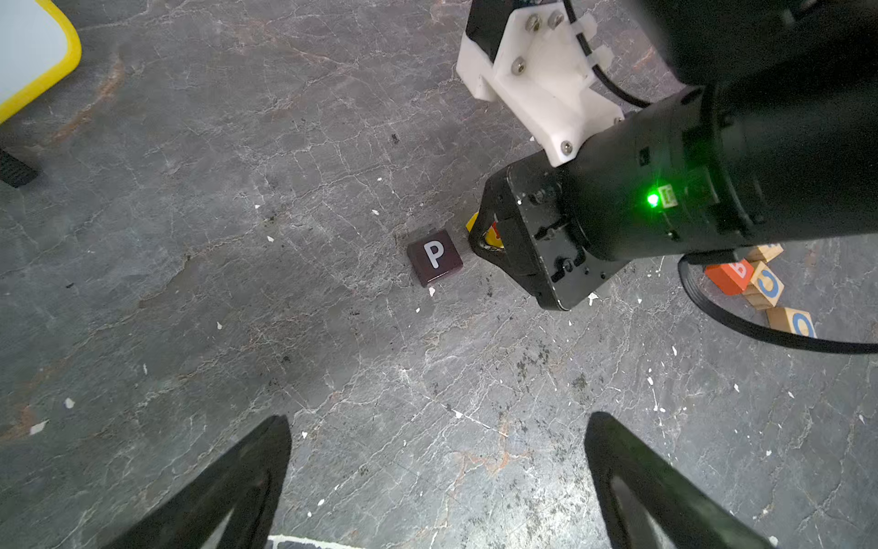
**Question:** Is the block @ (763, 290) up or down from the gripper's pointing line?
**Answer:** down

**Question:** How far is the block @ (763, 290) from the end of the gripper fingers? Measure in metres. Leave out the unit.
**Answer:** 0.344

